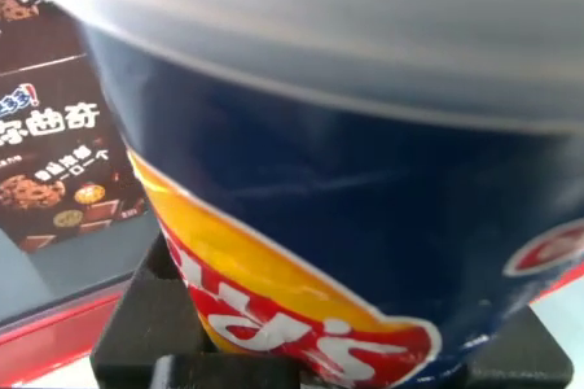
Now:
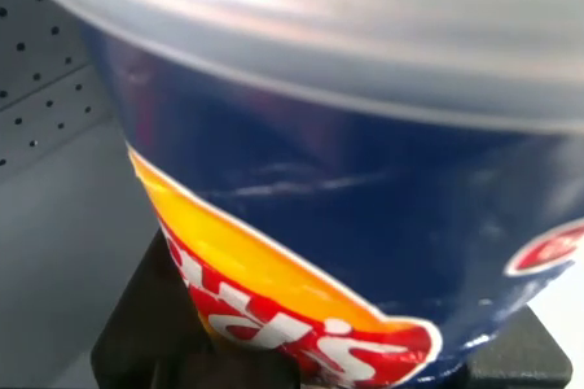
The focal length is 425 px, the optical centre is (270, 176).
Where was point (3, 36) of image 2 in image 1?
out of view
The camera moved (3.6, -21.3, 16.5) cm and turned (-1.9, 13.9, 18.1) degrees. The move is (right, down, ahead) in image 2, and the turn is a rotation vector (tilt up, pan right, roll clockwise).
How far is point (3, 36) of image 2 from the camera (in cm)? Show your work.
Same point in image 1: out of view, so can't triangulate
Depth ~ 24.3 cm
